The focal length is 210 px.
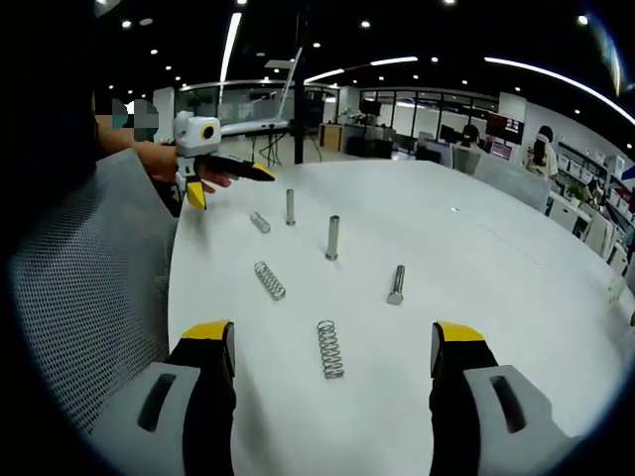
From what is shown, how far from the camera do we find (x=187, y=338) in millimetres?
67

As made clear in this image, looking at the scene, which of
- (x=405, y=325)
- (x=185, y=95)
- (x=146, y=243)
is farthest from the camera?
(x=185, y=95)

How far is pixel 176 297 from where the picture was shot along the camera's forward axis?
193mm

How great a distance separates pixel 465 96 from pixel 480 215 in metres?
5.46

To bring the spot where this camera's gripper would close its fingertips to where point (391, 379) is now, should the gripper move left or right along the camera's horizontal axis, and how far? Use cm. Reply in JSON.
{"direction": "right", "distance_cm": 4.9}

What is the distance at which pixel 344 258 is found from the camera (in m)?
0.27

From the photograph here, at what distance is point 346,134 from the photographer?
456.6 centimetres

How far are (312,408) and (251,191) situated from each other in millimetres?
463

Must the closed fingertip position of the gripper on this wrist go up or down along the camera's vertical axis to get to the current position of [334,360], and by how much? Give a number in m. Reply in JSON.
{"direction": "down", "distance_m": 0.042}

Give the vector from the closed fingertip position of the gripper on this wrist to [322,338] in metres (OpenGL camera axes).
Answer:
(-0.006, -0.030, -0.045)

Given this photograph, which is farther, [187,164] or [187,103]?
[187,103]

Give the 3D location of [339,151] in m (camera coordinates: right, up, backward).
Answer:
(0.348, 1.999, -4.719)

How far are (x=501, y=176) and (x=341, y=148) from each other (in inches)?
168.45

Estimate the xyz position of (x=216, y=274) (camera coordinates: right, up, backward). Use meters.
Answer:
(-0.135, -0.049, -0.234)

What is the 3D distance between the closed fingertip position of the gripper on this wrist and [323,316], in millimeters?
69

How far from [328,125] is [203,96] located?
138.92 inches

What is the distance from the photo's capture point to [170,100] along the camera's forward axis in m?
3.55

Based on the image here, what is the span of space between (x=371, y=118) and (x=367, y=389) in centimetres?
566.0

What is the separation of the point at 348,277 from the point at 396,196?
1.084 feet

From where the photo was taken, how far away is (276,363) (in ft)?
0.48

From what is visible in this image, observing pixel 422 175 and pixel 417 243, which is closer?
pixel 417 243

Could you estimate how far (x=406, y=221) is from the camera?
1.240 ft

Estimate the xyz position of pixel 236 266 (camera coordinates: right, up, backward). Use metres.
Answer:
(-0.113, -0.040, -0.249)

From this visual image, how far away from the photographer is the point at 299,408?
0.11 meters

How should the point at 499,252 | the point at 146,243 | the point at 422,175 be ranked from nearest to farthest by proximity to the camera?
the point at 146,243
the point at 499,252
the point at 422,175

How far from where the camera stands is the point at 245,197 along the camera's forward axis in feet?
1.46

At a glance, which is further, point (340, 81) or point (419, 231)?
point (340, 81)
